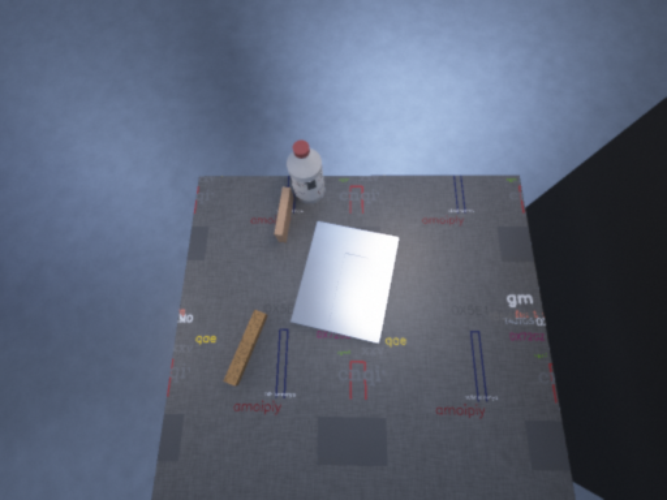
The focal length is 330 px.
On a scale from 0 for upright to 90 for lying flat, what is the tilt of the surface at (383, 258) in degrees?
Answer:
90
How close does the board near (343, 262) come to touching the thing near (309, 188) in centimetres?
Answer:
4.9
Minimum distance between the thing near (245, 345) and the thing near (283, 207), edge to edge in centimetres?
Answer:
15.1
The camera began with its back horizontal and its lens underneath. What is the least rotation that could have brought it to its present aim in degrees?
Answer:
17
